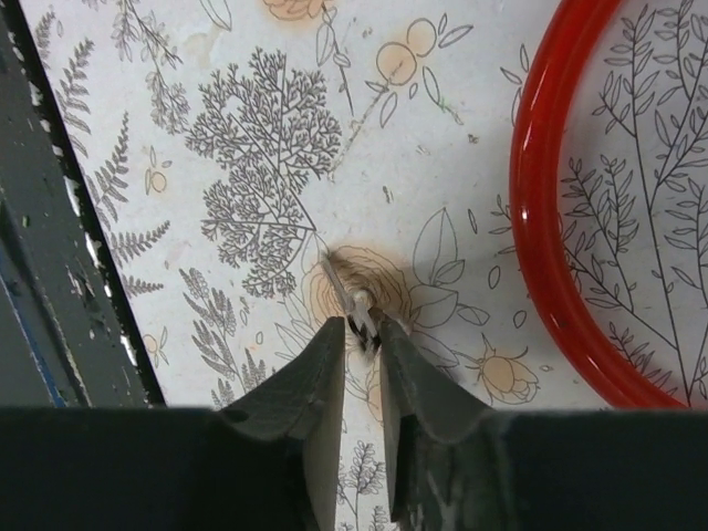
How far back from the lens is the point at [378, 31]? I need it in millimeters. 141 millimeters
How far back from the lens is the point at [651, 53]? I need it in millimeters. 118 millimeters
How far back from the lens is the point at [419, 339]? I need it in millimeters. 164 millimeters
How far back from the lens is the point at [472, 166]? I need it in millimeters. 142 millimeters
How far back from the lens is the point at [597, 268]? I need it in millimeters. 137 millimeters
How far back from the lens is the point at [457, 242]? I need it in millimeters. 150 millimeters
